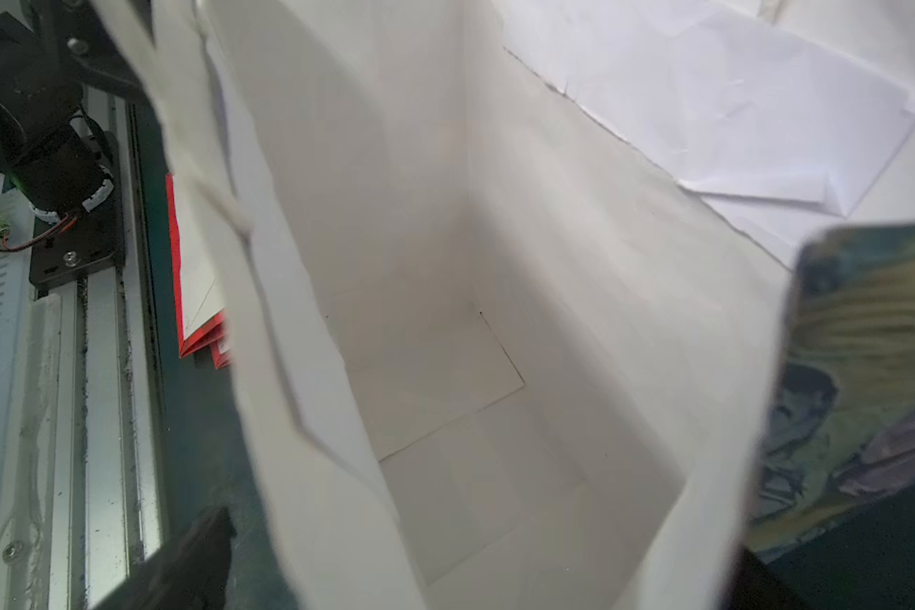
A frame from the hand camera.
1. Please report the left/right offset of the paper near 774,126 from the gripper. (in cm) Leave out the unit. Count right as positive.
8.3
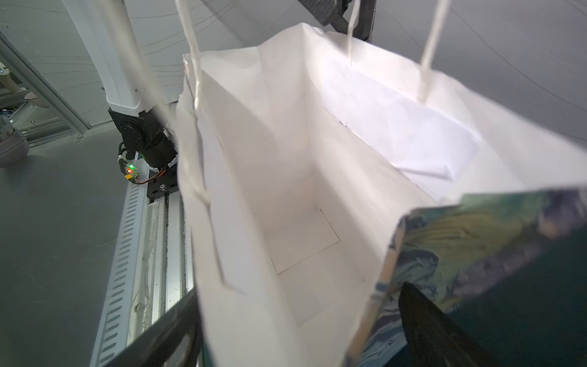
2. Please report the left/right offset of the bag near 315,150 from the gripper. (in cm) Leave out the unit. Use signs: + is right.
1.6
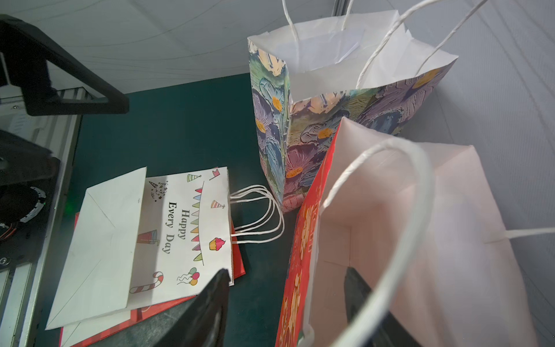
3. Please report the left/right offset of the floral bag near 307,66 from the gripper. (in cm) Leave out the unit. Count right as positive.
2.7
